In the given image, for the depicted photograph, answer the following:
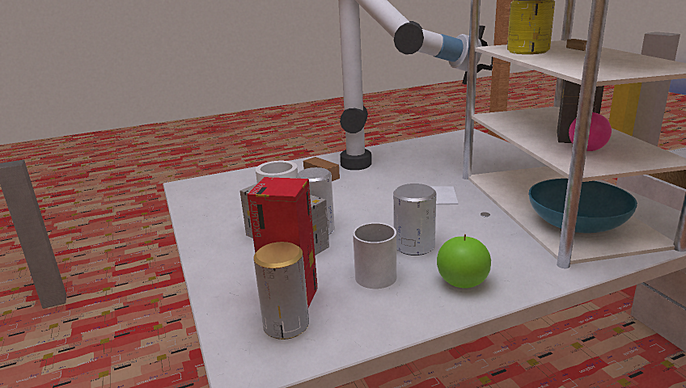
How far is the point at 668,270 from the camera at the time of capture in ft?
2.803

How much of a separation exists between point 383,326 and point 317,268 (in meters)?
0.192

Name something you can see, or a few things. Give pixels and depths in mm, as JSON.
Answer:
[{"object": "can", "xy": [415, 218], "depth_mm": 866}, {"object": "mug", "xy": [374, 255], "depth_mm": 786}, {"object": "bowl", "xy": [589, 206], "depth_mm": 1003}, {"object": "block", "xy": [576, 44], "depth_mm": 994}]

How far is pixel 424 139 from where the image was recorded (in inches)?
59.38

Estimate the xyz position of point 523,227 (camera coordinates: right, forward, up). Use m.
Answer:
(0.341, 0.965, -0.063)

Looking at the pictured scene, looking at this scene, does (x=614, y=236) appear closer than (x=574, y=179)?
No

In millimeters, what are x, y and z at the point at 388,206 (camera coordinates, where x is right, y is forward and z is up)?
(98, 1091, -27)

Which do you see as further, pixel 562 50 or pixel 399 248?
pixel 562 50

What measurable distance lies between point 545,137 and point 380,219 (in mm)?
356

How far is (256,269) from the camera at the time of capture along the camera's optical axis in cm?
67.6

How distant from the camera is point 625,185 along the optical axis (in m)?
1.622

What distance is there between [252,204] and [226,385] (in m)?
0.235

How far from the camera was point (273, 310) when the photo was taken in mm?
687

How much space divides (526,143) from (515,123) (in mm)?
137

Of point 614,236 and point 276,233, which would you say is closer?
point 276,233

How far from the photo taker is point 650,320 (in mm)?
1861

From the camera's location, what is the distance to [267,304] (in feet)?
2.252

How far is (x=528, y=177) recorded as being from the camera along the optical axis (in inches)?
46.56
